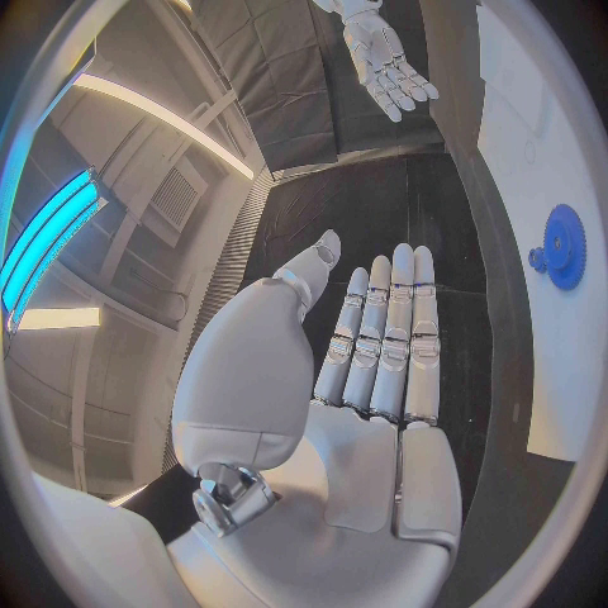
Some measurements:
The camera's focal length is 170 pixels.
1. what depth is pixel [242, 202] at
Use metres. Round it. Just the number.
1.7
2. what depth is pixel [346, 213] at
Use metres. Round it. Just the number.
1.0
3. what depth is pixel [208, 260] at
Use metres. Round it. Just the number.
1.6
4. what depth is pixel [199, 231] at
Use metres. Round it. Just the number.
1.9
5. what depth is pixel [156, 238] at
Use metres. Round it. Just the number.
1.4
